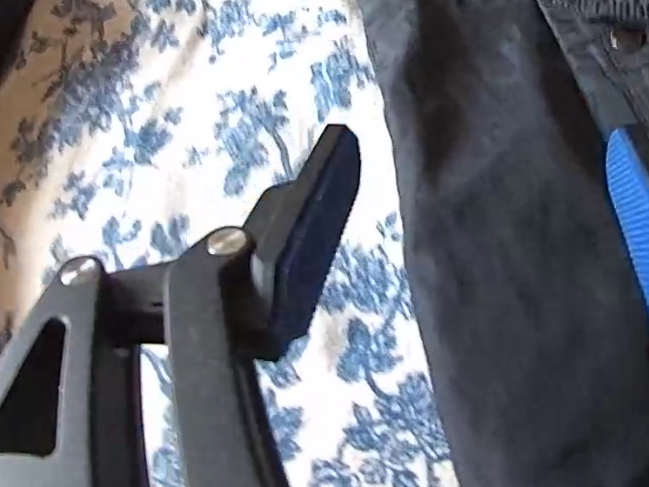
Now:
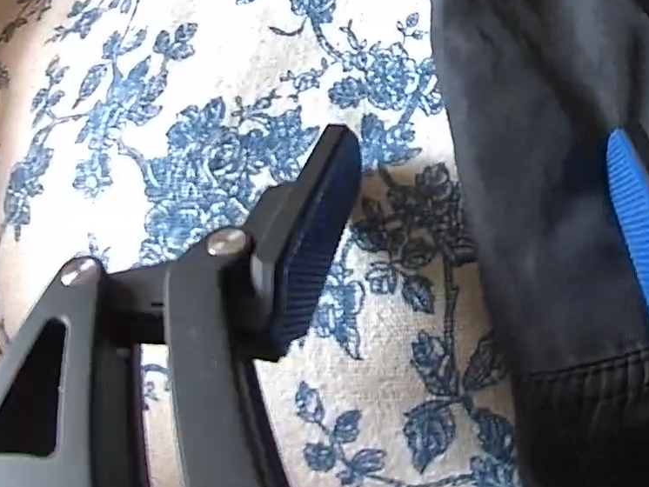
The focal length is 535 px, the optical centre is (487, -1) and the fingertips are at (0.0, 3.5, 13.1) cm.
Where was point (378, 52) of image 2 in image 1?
[361, 255]
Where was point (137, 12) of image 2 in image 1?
[130, 197]
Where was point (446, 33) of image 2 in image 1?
[417, 257]
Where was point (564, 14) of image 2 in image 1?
[534, 230]
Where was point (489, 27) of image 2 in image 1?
[458, 249]
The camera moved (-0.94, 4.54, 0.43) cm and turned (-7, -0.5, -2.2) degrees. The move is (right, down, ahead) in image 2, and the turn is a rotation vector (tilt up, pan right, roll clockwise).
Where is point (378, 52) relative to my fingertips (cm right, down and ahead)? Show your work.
In image 1: (361, 255)
Lens distortion: too large to triangulate
Depth ≈ 16.0 cm
Right of the camera = (x − centre x) × depth / focal length = (378 − 487) × 16.0 / 535 = -3.3 cm
Down from the camera = (y − centre y) × depth / focal length = (52 − (-1)) × 16.0 / 535 = 1.6 cm
Offset = (right, down, depth) − fingertips = (-3.3, 1.6, 16.0) − (0.0, 3.5, 13.1) = (-3.3, -1.9, 2.9) cm
Between the fingers? no
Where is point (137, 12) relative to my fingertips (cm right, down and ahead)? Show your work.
In image 1: (130, 197)
Lens distortion: too large to triangulate
Depth ≈ 16.5 cm
Right of the camera ≈ -12.8 cm
Down from the camera ≈ 0.5 cm
Offset = (right, down, depth) − fingertips = (-12.8, 0.5, 16.5) − (0.0, 3.5, 13.1) = (-12.8, -3.0, 3.4) cm
Between the fingers? no
